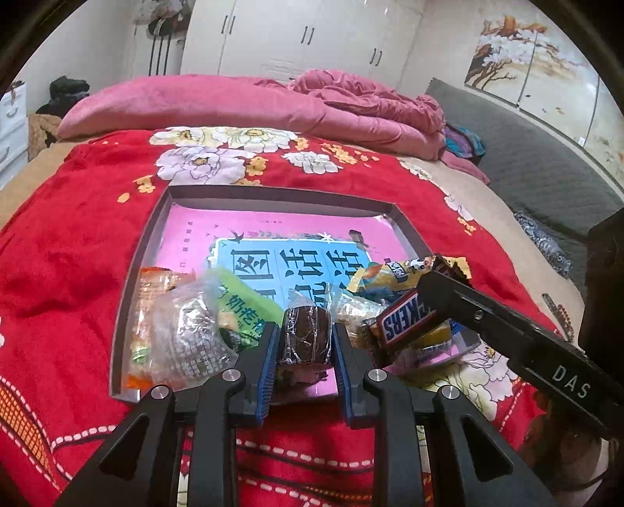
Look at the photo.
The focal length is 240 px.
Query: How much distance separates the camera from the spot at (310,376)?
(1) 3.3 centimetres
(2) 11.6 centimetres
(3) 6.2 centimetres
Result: (2) 11.6 centimetres
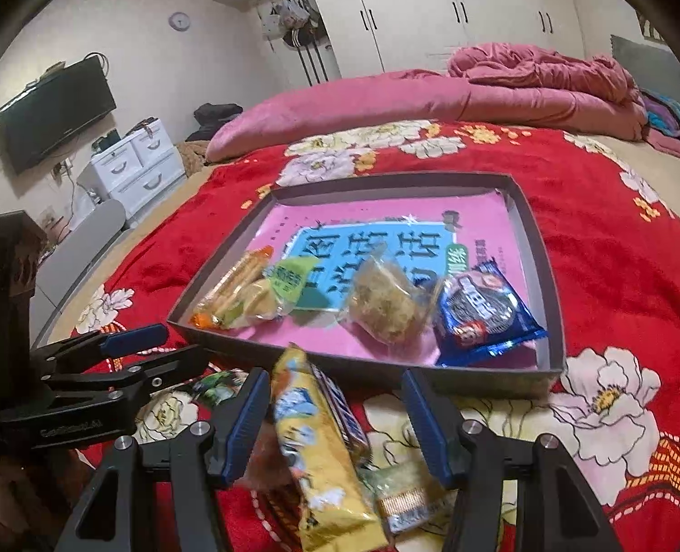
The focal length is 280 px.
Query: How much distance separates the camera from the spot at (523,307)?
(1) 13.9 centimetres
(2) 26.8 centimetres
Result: (1) 13.9 centimetres
